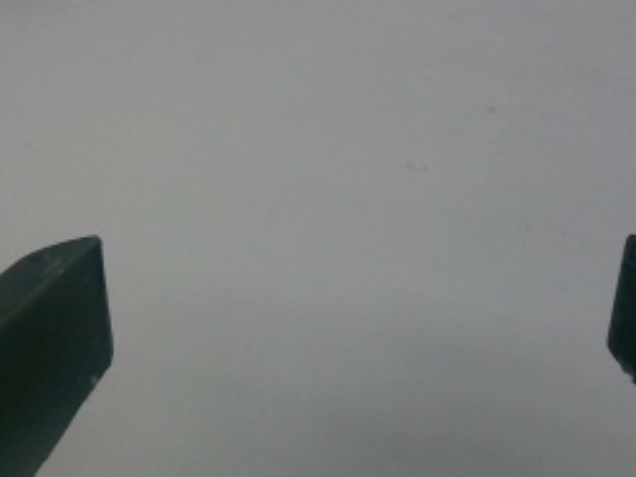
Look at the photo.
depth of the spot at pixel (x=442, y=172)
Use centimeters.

22.0 cm

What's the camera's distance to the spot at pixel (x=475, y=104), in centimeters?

24.5 cm

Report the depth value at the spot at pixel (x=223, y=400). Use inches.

6.5 in

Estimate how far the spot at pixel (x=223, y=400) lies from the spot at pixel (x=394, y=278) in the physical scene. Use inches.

2.7 in

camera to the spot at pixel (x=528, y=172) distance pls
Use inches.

8.6 in

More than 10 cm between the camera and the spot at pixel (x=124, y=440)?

Yes

